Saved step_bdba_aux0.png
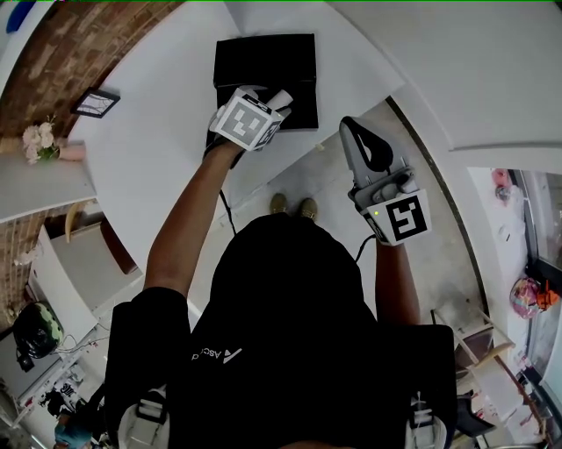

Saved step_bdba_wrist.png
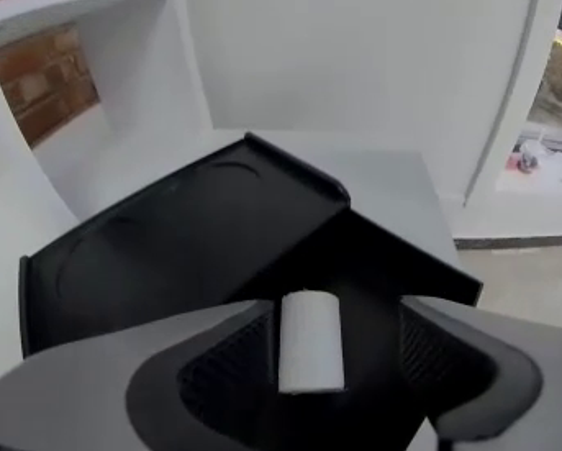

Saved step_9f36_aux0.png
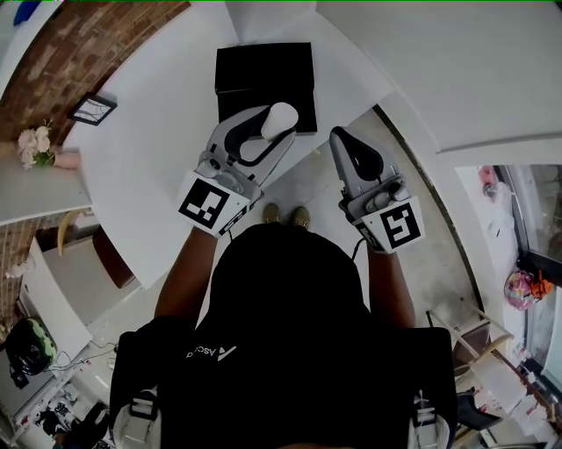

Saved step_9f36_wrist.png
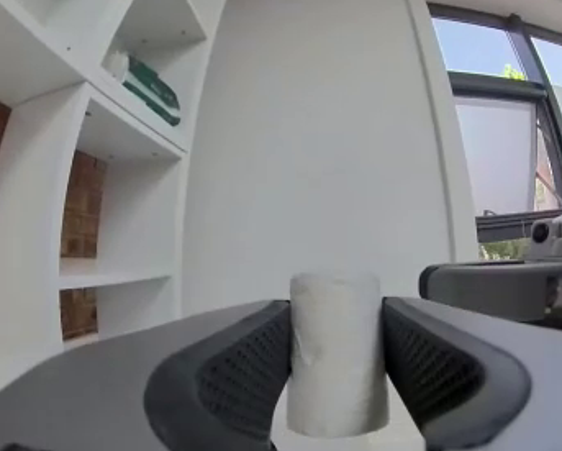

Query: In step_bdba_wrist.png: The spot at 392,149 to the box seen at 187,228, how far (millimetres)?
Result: 308
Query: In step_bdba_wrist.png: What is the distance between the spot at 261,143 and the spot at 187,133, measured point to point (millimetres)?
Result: 265
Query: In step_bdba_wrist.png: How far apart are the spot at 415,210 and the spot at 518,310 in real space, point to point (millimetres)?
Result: 819
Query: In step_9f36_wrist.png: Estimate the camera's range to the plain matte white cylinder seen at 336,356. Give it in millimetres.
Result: 103
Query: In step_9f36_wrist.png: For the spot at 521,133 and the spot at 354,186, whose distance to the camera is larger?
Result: spot at 521,133
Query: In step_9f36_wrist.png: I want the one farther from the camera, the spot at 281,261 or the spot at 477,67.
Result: spot at 477,67
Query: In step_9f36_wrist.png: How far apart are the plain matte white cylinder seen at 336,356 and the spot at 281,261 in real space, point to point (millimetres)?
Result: 720
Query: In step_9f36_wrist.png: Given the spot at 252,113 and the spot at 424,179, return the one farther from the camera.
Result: spot at 252,113
